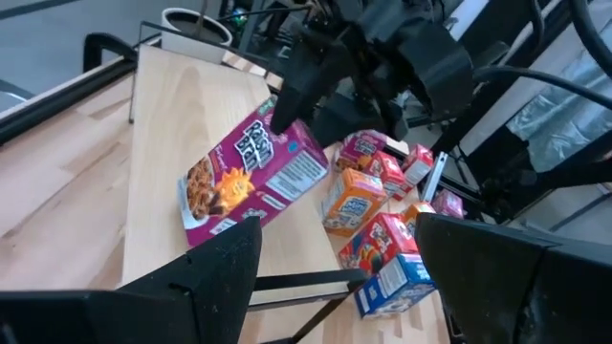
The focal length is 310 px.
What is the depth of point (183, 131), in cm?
36.3
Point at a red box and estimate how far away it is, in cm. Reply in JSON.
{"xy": [383, 239], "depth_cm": 46.4}
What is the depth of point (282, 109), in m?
0.233
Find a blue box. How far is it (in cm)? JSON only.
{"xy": [398, 287], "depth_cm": 41.8}
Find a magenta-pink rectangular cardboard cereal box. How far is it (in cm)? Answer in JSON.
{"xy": [262, 167], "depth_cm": 22.8}
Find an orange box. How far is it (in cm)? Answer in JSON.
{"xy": [354, 201], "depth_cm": 50.9}
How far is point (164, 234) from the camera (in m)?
0.263
